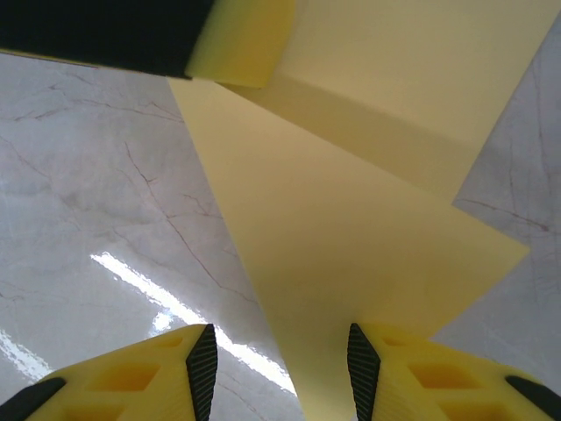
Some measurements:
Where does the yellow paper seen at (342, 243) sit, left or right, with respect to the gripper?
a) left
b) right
b)
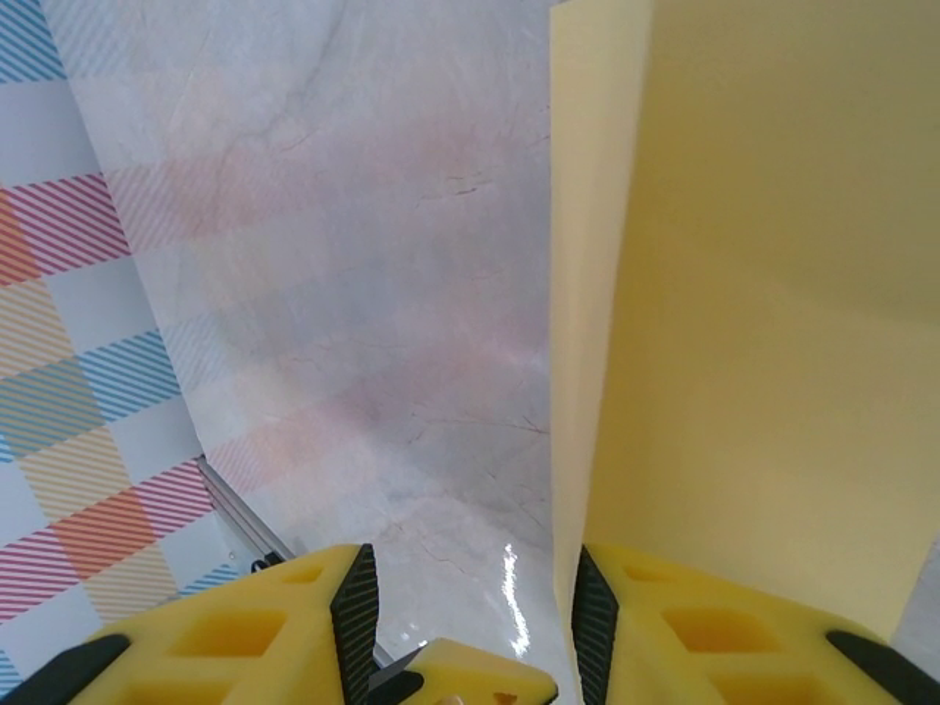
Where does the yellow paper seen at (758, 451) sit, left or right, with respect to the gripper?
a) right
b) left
a)
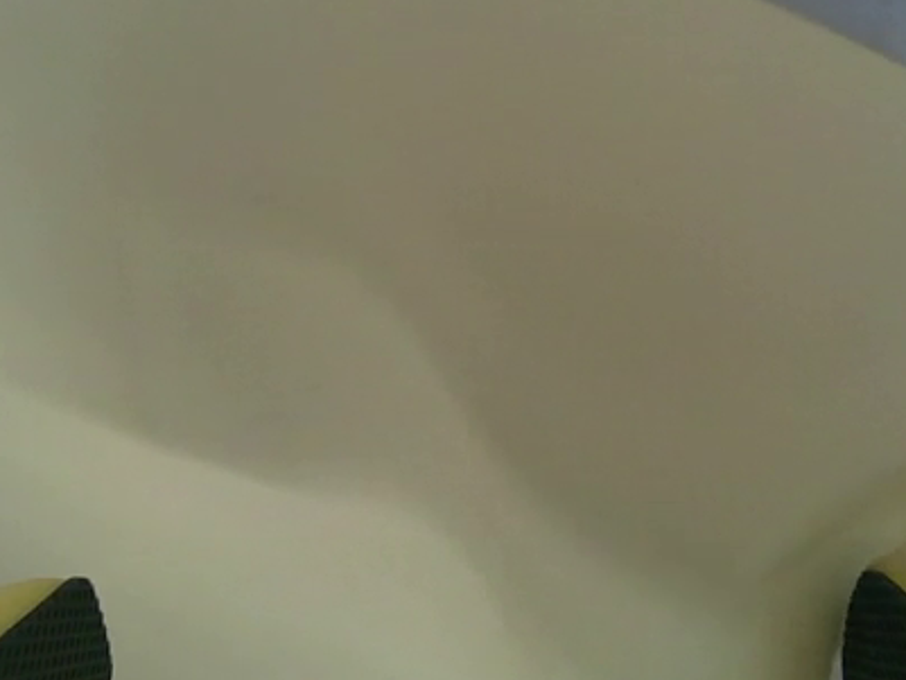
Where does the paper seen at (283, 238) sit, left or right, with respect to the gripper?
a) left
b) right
a)
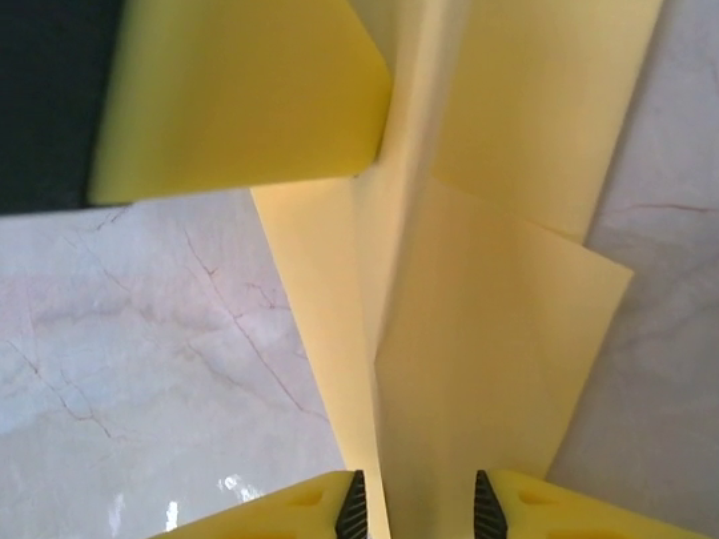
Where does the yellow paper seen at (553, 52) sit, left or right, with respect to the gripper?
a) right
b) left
a)
